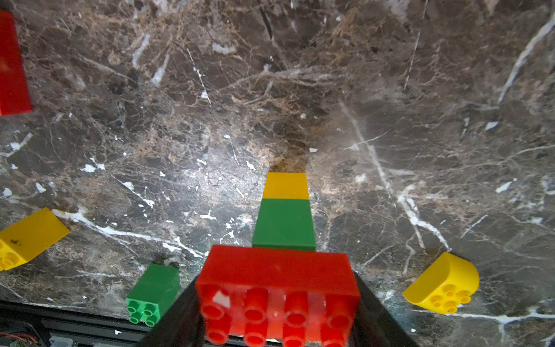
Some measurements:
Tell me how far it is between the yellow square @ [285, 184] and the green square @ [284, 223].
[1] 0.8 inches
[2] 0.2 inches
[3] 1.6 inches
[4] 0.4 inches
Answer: [3] 1.6 inches
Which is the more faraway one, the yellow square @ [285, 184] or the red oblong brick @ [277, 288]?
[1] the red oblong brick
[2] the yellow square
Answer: [2] the yellow square
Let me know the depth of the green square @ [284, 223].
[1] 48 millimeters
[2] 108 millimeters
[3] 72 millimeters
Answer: [2] 108 millimeters
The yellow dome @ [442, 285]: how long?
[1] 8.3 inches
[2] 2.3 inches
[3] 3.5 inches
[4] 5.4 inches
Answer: [2] 2.3 inches
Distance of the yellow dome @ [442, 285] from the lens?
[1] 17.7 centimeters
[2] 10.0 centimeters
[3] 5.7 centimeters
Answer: [1] 17.7 centimeters
